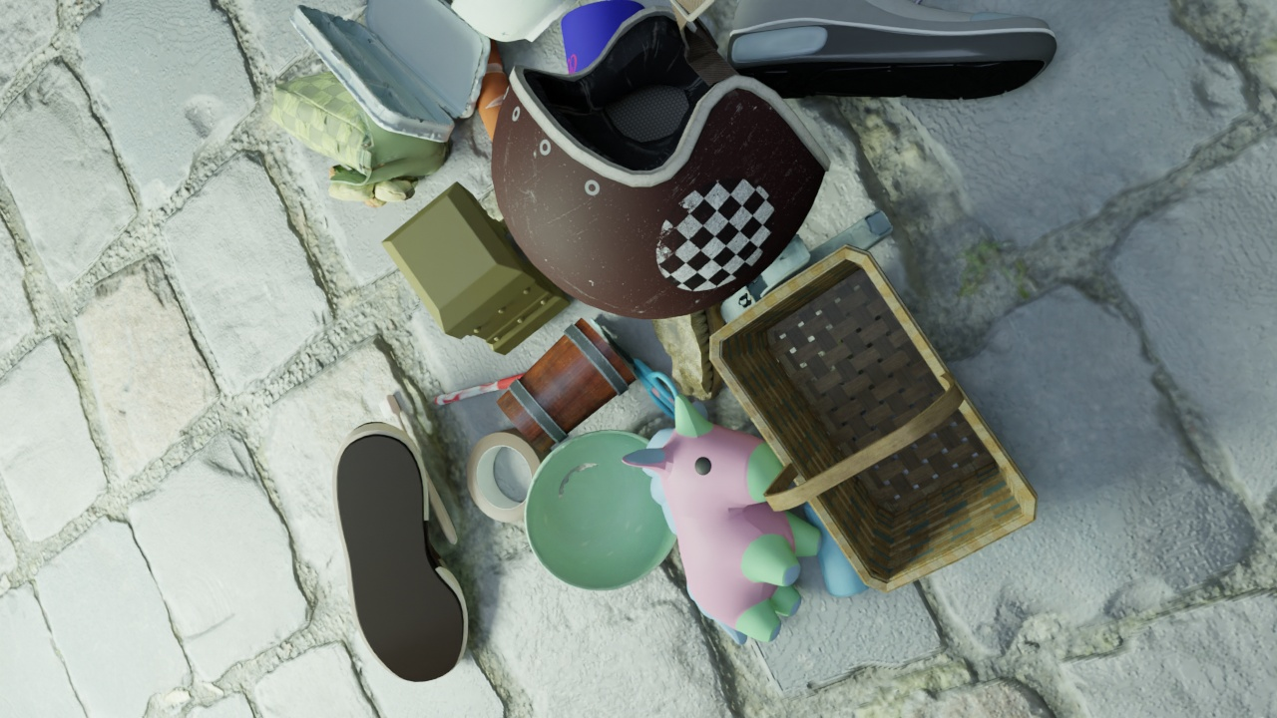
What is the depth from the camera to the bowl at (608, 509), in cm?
86.6
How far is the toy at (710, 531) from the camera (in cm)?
80.7
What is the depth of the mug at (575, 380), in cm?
87.5
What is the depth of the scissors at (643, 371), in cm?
88.0
